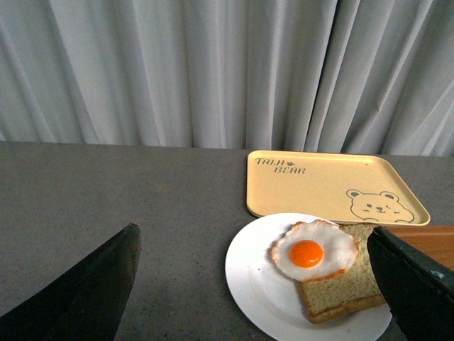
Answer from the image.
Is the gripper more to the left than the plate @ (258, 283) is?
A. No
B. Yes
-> B
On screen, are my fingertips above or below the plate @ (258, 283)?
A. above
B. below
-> A
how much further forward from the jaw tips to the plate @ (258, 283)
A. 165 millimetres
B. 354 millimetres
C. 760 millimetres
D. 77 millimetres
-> A
